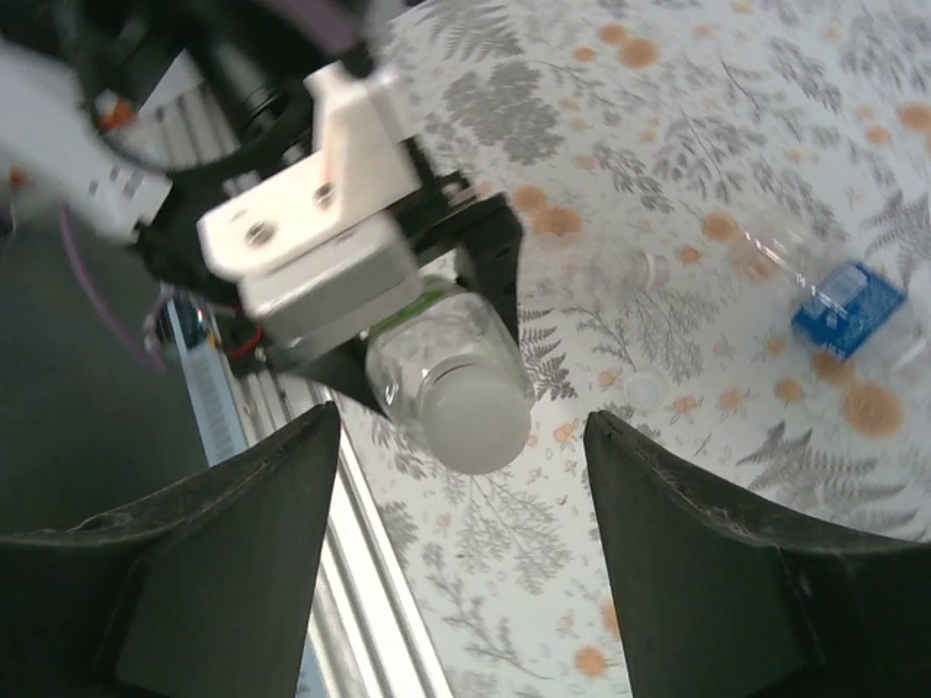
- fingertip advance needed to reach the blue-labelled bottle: 19.6 centimetres
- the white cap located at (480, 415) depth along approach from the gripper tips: 1.4 centimetres
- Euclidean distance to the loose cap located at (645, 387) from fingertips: 33.5 centimetres
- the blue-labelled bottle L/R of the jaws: Right
